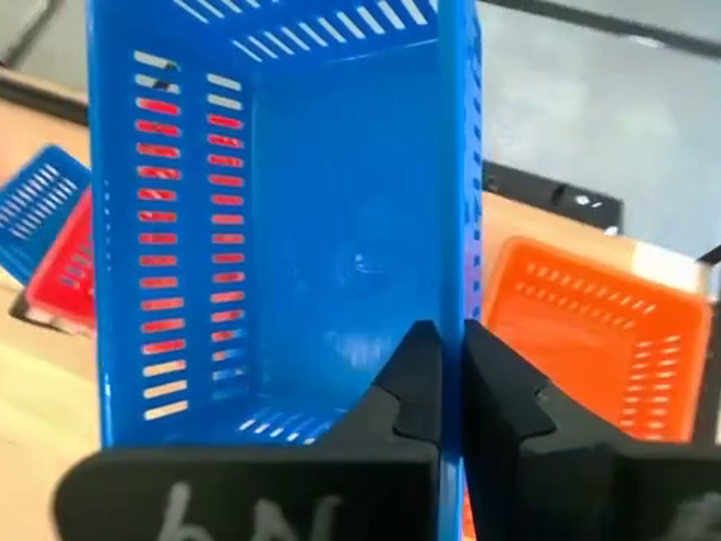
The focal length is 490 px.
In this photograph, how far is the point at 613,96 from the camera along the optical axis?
1477 millimetres

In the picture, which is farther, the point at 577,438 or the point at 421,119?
the point at 421,119

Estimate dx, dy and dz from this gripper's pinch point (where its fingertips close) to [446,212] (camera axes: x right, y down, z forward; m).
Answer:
(0.001, -0.030, -0.009)

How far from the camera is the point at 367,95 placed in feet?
0.59

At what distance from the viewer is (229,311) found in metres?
0.19

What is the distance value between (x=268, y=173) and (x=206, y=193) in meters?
0.03

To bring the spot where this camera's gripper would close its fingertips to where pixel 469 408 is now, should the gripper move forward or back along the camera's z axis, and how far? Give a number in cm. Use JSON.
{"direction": "back", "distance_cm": 2.7}

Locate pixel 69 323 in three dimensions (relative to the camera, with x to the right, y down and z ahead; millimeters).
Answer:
(-192, 35, 332)

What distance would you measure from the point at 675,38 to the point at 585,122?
484mm

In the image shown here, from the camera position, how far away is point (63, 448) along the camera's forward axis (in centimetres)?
45.7

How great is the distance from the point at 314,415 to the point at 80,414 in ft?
1.26

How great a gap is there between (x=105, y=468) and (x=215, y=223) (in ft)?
0.52

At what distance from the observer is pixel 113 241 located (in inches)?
6.05

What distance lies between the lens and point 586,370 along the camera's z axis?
0.969 ft

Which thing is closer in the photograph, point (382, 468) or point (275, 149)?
point (382, 468)

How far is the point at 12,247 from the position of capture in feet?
1.62

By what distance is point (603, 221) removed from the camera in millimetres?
860

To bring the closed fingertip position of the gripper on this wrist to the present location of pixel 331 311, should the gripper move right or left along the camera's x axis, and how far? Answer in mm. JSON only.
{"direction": "left", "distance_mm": 28}

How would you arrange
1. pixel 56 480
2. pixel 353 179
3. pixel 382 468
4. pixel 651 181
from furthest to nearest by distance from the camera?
pixel 651 181
pixel 56 480
pixel 353 179
pixel 382 468

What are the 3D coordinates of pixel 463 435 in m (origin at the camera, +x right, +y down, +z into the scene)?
(0.019, 0.030, 0.086)

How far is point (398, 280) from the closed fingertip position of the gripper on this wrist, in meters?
0.07

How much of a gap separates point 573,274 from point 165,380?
0.723ft

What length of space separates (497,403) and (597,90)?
170.3cm

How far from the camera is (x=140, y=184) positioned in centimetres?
16.2

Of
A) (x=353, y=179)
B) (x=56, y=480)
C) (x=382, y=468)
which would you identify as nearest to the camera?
(x=382, y=468)

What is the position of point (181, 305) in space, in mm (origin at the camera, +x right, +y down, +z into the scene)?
(-63, 12, 174)
